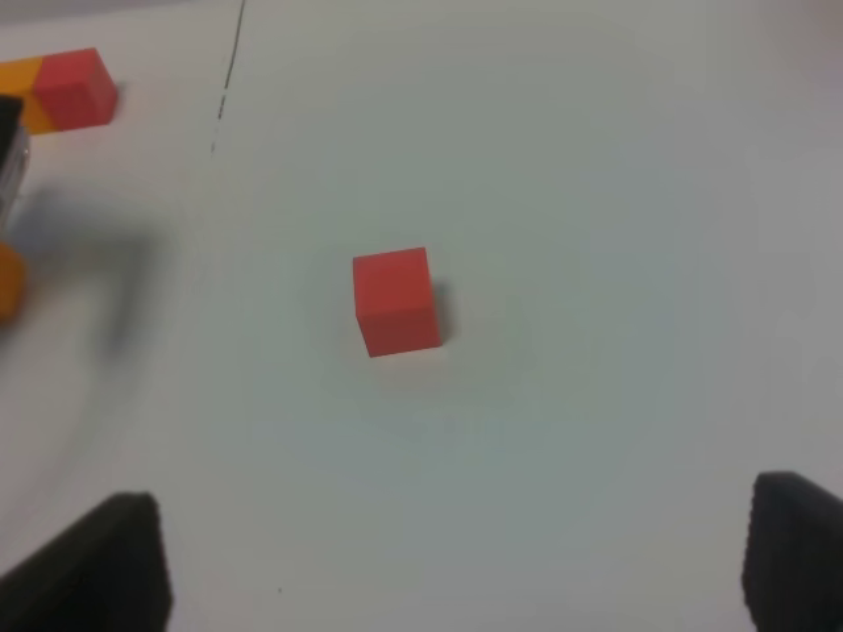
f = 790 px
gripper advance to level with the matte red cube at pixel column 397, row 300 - 10 inches
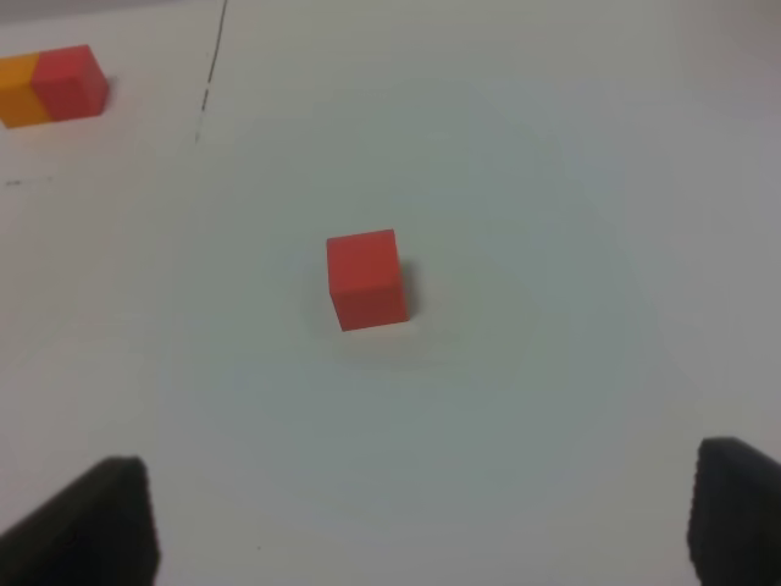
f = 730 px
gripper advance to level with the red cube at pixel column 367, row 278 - 10 inches
